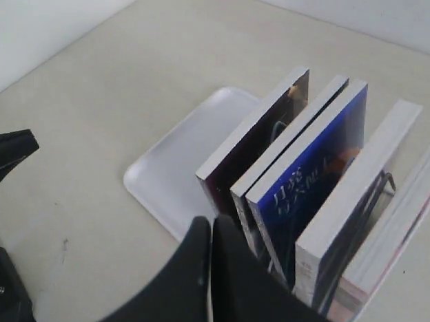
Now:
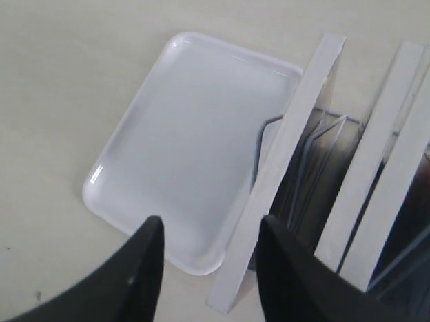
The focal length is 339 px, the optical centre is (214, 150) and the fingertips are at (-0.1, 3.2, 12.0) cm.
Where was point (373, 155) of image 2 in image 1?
[304, 120]
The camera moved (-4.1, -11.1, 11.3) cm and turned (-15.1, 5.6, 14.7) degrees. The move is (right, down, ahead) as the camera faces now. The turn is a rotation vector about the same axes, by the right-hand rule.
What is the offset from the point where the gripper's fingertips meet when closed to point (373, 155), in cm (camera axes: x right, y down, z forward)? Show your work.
Same point in image 1: (304, 120)
Lens distortion: small
Without the rotation = (304, 120) rotated by (15.1, -5.6, -14.7) degrees = (252, 9)
Shift in y = 9 - 155 = -146 px
Pixels from centre = 9 - 150 = -141 px
Depth = (focal length * move down - pixels from centre * move ahead) / shift = (339 * (-11.1) - (-141) * 11.3) / (-146) = (-3762.9 - (-1593.3)) / (-146) = -2169.6 / (-146) = 14.9 cm
Right of the camera = (x - centre x) * depth / focal length = (373 - 214) * 14.9 / 339 = 7.0 cm
Down from the camera = (y - centre y) * depth / focal length = (155 - 150) * 14.9 / 339 = 0.2 cm
Offset = (right, down, depth) - fingertips = (7.0, 0.2, 14.9) - (-0.1, 3.2, 12.0) = (7.1, -3.0, 2.9) cm
Would the fingertips close on that exact spot? no
